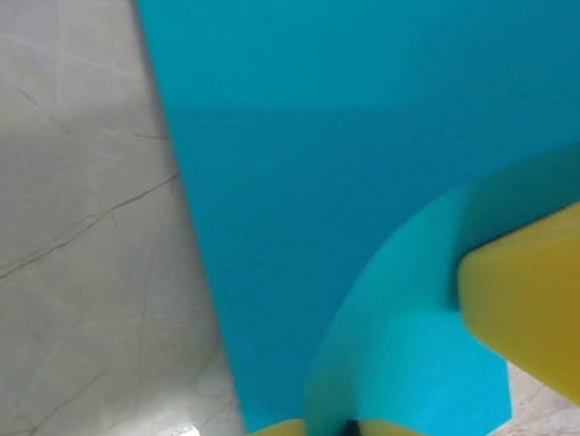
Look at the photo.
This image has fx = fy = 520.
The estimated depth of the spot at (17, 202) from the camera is 10.1 centimeters.
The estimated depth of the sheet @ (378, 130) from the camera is 13.6 centimeters.
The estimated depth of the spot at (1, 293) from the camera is 10.0 centimeters.
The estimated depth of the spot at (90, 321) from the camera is 10.7 centimeters.
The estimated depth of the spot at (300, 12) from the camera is 12.5 centimeters.
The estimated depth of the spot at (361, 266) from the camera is 13.4 centimeters.
